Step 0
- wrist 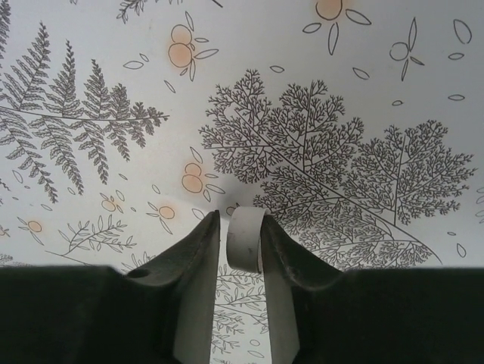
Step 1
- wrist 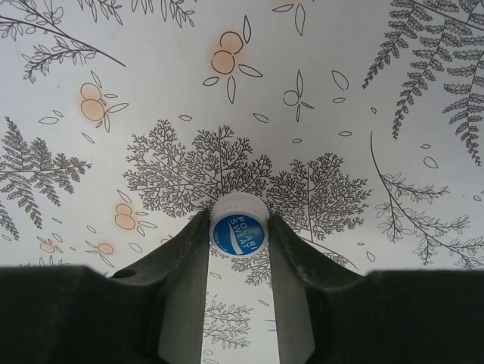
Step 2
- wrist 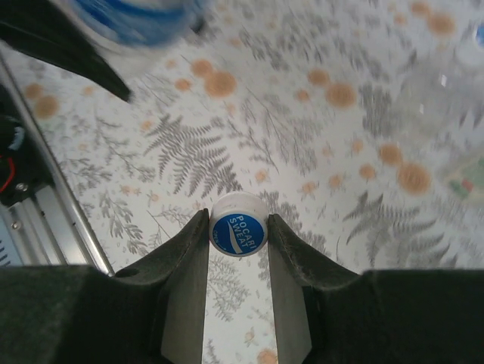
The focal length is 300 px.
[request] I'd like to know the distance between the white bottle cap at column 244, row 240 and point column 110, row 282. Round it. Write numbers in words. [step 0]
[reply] Ten centimetres.
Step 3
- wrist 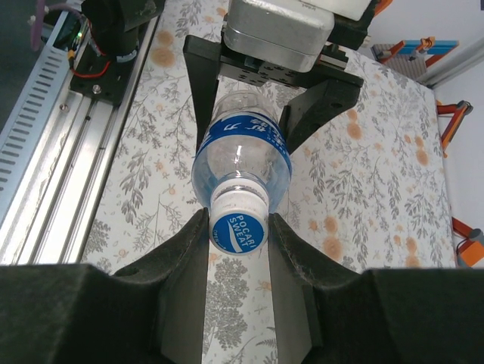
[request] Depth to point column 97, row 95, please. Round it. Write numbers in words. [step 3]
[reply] Forty-three centimetres.
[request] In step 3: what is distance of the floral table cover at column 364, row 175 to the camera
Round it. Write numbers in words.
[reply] Sixty centimetres.
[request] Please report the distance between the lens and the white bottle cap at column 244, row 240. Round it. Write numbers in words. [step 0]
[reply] Fourteen centimetres.
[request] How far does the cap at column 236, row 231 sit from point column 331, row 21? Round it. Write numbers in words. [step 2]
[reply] Forty-four centimetres.
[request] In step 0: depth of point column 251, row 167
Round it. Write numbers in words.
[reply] Fourteen centimetres.
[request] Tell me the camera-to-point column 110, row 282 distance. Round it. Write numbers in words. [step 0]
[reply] Three centimetres.
